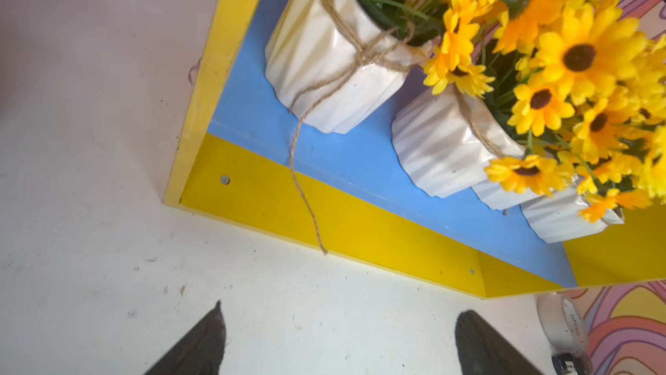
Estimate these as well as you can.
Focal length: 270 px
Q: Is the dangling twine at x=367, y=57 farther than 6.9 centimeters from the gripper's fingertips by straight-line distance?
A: yep
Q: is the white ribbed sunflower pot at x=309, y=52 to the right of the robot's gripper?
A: nope
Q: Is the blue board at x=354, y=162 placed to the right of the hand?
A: yep
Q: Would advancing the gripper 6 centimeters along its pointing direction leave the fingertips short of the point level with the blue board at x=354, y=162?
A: yep
